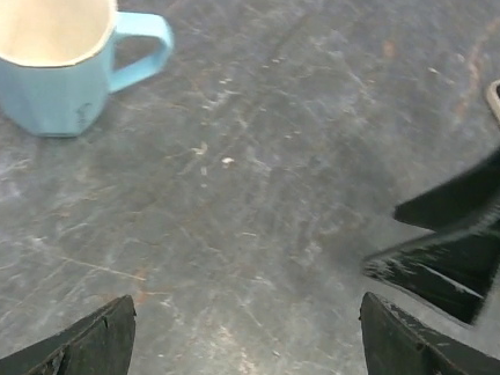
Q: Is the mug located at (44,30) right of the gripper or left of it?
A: left
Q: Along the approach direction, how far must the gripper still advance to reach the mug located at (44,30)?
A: about 21.2 cm
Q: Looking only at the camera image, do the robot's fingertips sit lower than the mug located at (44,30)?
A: yes
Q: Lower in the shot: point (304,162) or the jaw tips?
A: the jaw tips
